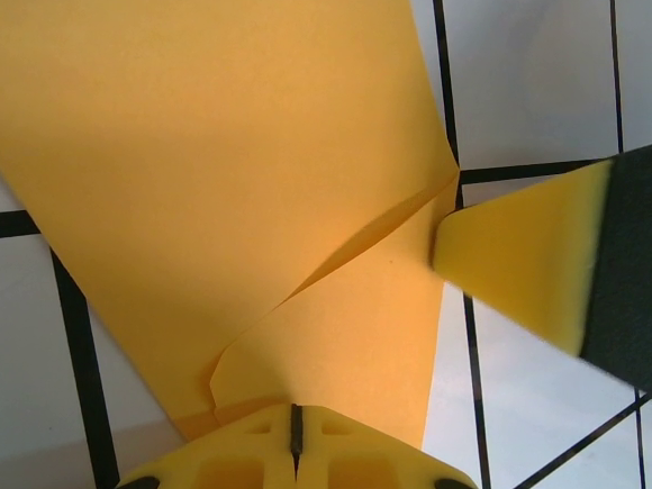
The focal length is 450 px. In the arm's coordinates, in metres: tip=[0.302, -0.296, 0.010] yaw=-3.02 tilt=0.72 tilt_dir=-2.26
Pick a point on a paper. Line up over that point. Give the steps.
Paper: pixel (196, 145)
Going straight down, the gripper lands at: (288, 424)
Gap right in the picture ≈ -0.021 m
Gap up in the picture ≈ 0.057 m
Picture right, in the arm's axes = (cos(yaw), sin(yaw)) = (cos(-3.02), sin(-3.02)) = (-0.993, -0.121)
Picture up, in the arm's axes = (-sin(yaw), cos(yaw)) = (0.121, -0.993)
Move = gap right · picture right + gap up · picture up = -0.021 · (-0.993, -0.121) + 0.057 · (0.121, -0.993) = (0.028, -0.054) m
New position = tip + move = (0.302, -0.296) + (0.028, -0.054) = (0.330, -0.350) m
Length of the move = √(0.028² + (-0.054)²) = 0.061 m
Lined up to begin with (within 0.02 m)? 0.061 ≥ 0.02, so no
